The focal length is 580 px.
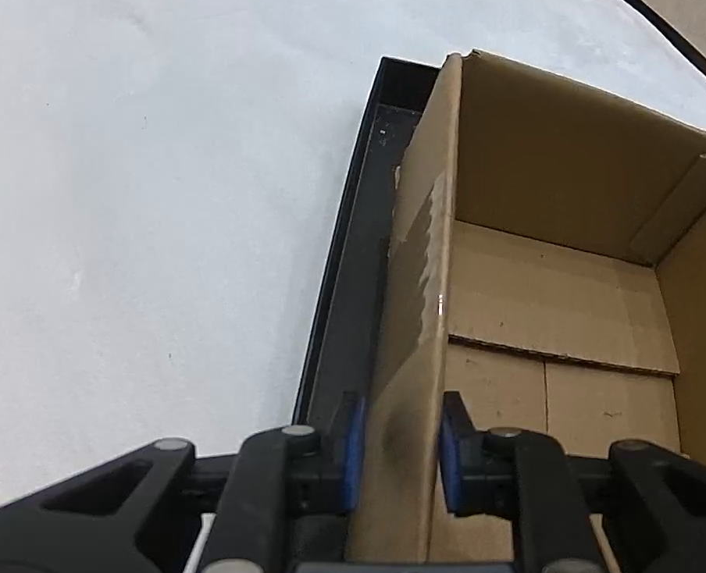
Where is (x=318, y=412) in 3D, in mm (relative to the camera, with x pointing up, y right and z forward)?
(-51, -14, 231)

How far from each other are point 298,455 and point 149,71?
1.066ft

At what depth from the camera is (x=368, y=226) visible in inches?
11.30

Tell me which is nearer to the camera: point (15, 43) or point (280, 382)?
point (280, 382)

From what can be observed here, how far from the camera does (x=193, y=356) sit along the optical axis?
0.245 m

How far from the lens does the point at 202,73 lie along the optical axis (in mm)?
352

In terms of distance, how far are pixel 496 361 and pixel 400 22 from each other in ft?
0.959

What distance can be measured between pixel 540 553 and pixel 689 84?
19.41 inches

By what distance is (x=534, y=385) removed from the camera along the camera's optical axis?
0.243m

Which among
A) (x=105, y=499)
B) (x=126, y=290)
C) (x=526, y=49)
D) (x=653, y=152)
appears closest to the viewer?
(x=105, y=499)

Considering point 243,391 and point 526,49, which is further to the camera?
point 526,49

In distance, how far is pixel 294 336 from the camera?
25.7 cm

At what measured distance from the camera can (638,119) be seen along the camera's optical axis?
0.723 ft

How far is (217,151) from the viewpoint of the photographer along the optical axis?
0.316 metres

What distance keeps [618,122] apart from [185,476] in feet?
0.717

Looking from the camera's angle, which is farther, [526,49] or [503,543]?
[526,49]

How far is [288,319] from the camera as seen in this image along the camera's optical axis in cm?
26.1

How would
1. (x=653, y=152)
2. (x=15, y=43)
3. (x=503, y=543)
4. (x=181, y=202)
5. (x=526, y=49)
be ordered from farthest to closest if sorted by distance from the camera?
(x=526, y=49), (x=15, y=43), (x=181, y=202), (x=653, y=152), (x=503, y=543)

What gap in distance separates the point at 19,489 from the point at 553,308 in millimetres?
249

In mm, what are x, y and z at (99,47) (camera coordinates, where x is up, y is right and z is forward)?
(165, -181, 358)

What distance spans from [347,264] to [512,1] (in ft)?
1.103

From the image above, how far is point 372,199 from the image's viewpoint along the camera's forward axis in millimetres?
297

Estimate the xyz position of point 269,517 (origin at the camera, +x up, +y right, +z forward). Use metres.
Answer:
(-0.031, -0.012, 0.075)
